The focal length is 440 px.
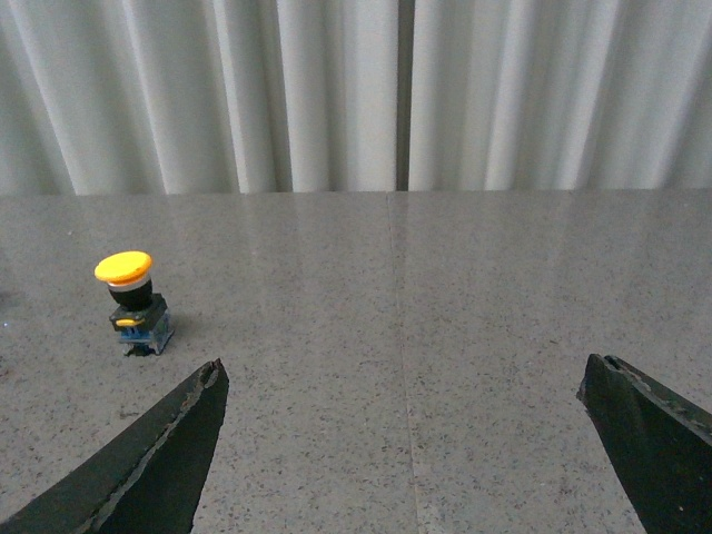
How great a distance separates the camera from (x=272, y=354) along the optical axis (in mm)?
345

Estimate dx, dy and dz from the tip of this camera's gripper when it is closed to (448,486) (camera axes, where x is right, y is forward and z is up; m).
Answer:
(0.044, 0.148, -0.099)

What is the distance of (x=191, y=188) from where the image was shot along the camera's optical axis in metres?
0.690

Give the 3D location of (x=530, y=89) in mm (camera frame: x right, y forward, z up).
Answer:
(240, 609, 253)

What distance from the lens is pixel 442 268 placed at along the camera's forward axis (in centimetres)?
45.9

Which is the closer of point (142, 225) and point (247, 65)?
point (142, 225)

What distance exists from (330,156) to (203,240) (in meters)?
0.257

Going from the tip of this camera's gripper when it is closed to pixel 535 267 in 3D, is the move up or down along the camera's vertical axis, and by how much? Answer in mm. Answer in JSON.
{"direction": "up", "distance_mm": 27}

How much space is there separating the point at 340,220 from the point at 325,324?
21.8cm

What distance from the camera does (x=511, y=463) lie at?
26.0cm

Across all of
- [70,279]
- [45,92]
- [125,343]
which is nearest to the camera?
[125,343]

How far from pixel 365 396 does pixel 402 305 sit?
0.381 feet

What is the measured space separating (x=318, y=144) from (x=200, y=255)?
26.6 cm

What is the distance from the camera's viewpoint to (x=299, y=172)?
0.675 metres

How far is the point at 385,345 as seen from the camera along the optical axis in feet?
1.165

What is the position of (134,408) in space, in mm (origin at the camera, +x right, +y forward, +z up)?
(-151, 298, -93)

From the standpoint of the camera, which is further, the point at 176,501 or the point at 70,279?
the point at 70,279

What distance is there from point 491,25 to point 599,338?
0.432 meters

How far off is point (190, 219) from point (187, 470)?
1.773ft

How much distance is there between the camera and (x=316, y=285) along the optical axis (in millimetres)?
433

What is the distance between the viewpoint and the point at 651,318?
0.383 metres

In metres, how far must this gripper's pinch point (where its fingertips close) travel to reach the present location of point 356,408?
0.209

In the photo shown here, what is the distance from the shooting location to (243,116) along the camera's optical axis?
629 mm

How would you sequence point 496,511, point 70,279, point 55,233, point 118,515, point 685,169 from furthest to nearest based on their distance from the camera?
point 685,169 → point 55,233 → point 70,279 → point 496,511 → point 118,515

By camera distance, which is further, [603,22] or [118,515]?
[603,22]

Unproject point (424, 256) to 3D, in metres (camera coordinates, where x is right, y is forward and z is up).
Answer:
(0.074, 0.484, 0.017)

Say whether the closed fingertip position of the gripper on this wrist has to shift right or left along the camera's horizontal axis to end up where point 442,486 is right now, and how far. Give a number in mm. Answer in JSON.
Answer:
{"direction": "right", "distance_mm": 40}
